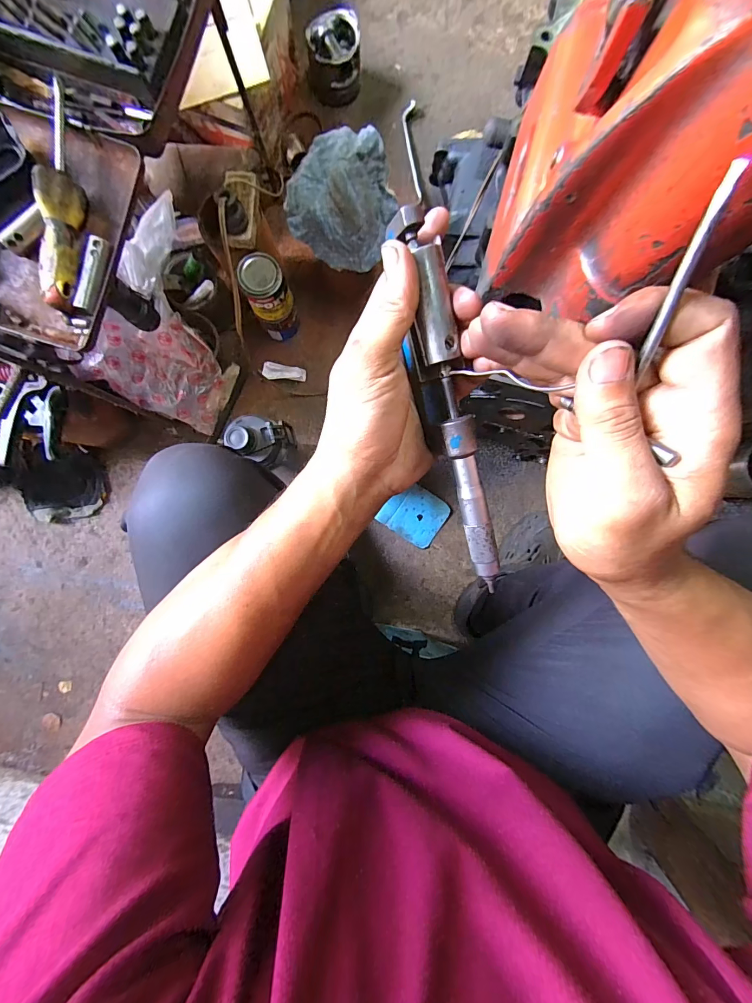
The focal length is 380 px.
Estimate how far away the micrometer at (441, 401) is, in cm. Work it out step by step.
Endpoints: (409, 204), (477, 577)
Real size ~ 22.4 cm
Size in pixels = sqrt((477 - 409)**2 + (577 - 204)**2) = 379 px
Distance = focal length * real size / size in pixels = 380 * 22.4 / 379 = 22.5 cm
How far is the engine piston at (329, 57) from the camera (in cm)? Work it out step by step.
Endpoints: (331, 8), (334, 107)
Real size ~ 18.4 cm
Size in pixels = sqrt((334 - 331)**2 + (107 - 8)**2) = 99 px
Distance = focal length * real size / size in pixels = 380 * 18.4 / 99 = 70.6 cm
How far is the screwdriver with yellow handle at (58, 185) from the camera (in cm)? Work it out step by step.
Endpoints: (53, 76), (68, 313)
Real size ~ 22.1 cm
Size in pixels = sqrt((68 - 53)**2 + (313 - 76)**2) = 237 px
Distance = focal length * real size / size in pixels = 380 * 22.1 / 237 = 35.4 cm
